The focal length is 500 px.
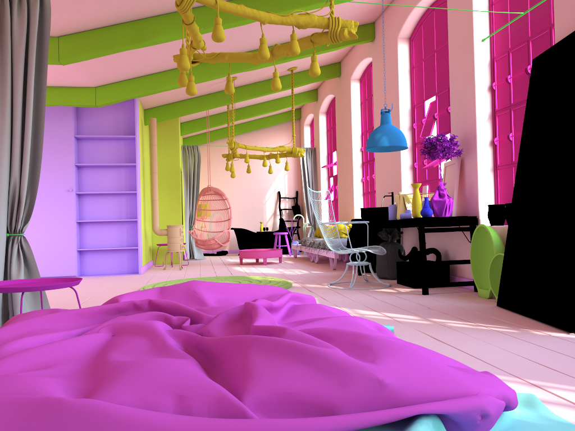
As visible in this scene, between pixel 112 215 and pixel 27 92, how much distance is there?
16.0 feet

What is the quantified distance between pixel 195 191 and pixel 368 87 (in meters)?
4.92

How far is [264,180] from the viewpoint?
14275 mm

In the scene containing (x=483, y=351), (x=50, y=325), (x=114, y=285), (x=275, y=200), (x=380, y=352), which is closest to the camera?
(x=380, y=352)

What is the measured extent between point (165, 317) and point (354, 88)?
8467 millimetres

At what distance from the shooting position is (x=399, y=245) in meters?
6.78

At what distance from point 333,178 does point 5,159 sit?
8730 millimetres

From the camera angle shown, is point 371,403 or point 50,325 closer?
point 371,403

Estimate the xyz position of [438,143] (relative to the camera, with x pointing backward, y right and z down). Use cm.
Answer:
(-545, 165, -85)

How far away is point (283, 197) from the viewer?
46.9ft

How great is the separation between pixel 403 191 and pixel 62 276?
5.63 m

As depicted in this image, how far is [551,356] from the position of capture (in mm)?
2777

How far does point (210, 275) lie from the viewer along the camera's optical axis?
311 inches

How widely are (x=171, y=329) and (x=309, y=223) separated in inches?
424

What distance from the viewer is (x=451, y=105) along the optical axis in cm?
589

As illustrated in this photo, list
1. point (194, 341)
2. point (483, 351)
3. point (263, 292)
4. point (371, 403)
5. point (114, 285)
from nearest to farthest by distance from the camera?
point (371, 403) → point (194, 341) → point (263, 292) → point (483, 351) → point (114, 285)

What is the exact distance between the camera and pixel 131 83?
762 centimetres

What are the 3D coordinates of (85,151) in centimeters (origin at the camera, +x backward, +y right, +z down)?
(-847, -344, -118)

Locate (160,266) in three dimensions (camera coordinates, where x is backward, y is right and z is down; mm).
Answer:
(-10077, -2562, 912)

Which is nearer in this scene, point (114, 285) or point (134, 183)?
point (114, 285)

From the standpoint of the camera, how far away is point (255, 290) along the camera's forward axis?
2651 millimetres

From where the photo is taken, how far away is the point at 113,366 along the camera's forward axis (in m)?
1.36

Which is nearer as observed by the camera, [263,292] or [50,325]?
[50,325]
